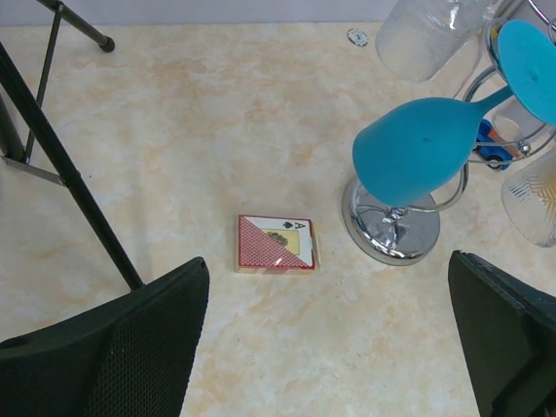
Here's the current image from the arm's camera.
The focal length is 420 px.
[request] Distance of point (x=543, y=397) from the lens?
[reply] It's roughly 3.1 in from the lens.
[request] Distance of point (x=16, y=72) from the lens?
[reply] It's roughly 11.9 in from the lens.
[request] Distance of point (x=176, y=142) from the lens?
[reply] It's roughly 21.6 in from the lens.
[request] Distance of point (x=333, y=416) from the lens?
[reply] It's roughly 17.5 in from the lens.
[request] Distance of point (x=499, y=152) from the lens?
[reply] It's roughly 26.1 in from the lens.
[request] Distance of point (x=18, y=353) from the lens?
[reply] It's roughly 2.8 in from the lens.
